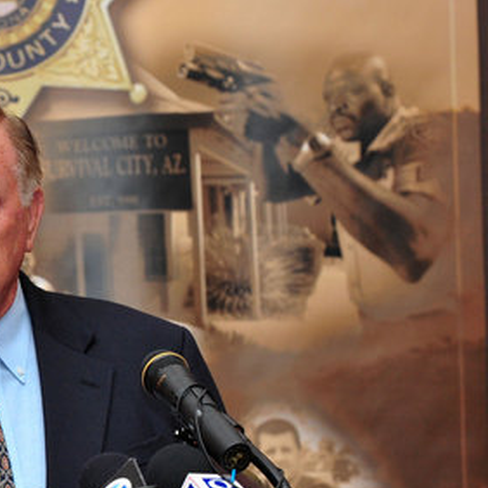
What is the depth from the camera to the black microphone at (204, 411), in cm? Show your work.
Opposite edges: (150, 355), (245, 469)
Actual span parallel to the image plane ≈ 13.1 cm
Span in the image = √((245 − 150)² + (469 − 355)²) = 148 px
Focal length ≈ 5750 px
Depth = focal length × actual span / span in the image = 5750 × 13.1 / 148 = 509.0 cm
